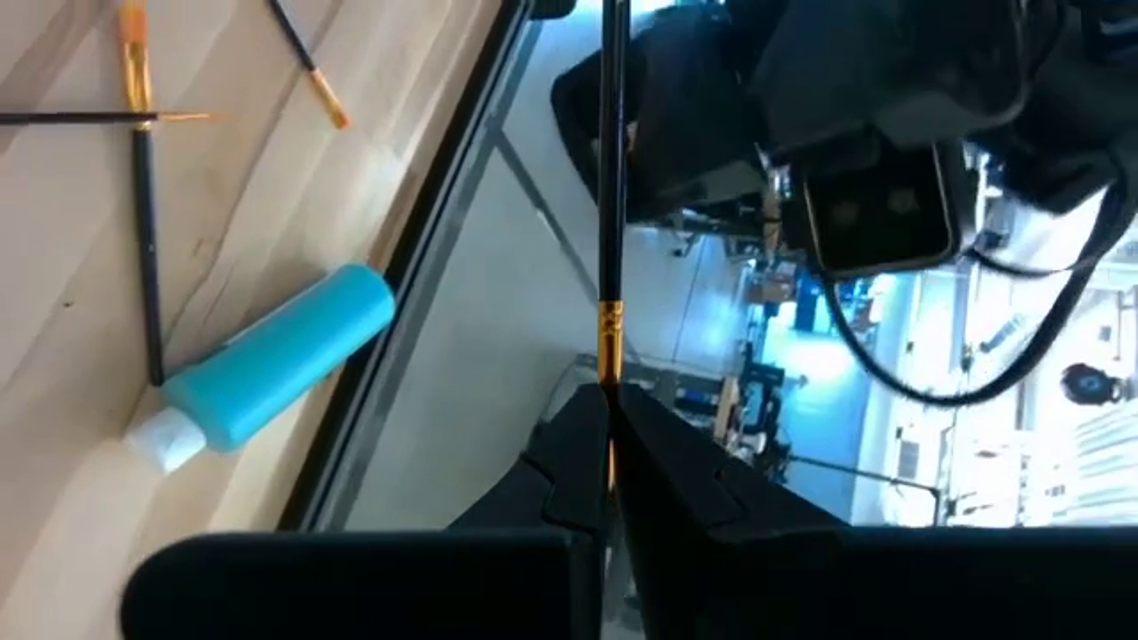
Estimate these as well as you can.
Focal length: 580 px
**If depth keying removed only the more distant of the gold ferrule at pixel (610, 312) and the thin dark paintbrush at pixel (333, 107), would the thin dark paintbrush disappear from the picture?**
Yes.

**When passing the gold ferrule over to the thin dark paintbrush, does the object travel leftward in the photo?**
Yes.

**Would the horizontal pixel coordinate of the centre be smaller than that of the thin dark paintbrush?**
No.

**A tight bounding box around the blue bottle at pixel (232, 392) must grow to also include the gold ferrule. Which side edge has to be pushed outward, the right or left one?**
Right.

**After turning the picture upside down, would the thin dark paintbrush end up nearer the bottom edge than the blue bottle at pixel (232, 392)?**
Yes.

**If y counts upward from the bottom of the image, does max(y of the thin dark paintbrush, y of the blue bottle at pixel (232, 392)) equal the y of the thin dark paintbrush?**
Yes.

